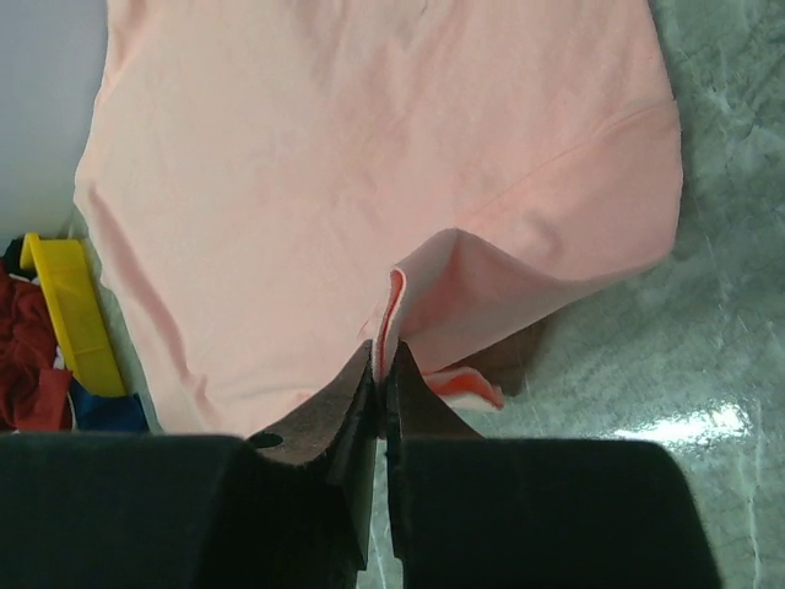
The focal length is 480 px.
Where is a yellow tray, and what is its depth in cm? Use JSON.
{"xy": [58, 260], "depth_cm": 67.5}
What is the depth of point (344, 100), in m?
0.287
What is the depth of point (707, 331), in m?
0.178
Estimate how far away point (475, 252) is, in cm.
15.5
